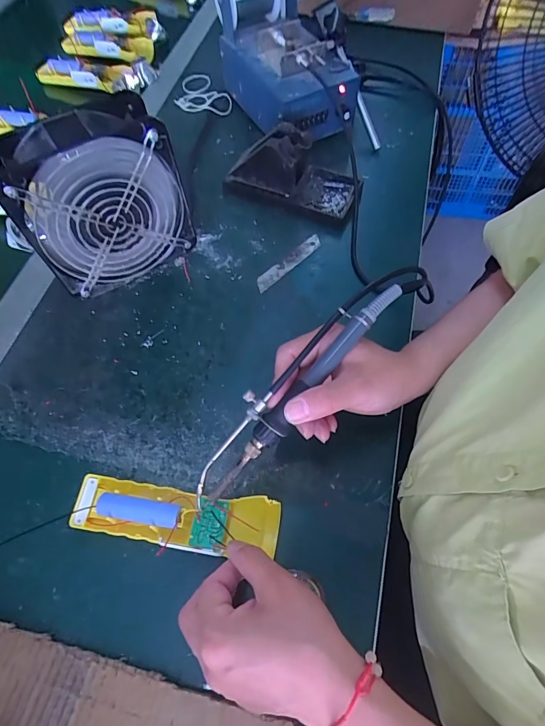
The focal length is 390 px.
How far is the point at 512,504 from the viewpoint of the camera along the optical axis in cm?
20.1

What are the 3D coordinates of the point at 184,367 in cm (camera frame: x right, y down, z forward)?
(-8.6, 0.5, 38.6)

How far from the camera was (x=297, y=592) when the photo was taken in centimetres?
22.6

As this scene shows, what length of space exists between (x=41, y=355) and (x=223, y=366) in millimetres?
184

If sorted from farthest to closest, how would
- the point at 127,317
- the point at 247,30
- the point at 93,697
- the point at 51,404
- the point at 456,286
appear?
1. the point at 456,286
2. the point at 247,30
3. the point at 127,317
4. the point at 51,404
5. the point at 93,697

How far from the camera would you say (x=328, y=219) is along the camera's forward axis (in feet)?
1.55

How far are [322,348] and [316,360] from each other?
0.036 feet

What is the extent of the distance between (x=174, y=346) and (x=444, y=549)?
29.5cm

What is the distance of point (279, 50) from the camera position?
1.653ft

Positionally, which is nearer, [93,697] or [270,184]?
[93,697]

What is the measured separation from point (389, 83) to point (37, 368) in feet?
1.97

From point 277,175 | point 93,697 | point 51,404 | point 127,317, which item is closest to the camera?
point 93,697

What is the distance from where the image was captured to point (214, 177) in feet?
1.70

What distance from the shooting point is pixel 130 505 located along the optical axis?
0.30 meters

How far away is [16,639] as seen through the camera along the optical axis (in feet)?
0.89

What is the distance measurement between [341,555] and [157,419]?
20.1 cm

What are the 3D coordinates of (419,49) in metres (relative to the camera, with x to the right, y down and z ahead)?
(0.241, -0.512, 0.670)

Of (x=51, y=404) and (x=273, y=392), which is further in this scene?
(x=51, y=404)

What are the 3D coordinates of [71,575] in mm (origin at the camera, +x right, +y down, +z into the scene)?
(-158, 167, 300)

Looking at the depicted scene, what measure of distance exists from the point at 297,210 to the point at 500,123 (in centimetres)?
29.5

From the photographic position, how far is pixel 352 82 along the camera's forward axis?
19.93 inches

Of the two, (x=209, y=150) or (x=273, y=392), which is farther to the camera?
(x=209, y=150)

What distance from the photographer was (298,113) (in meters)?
0.50
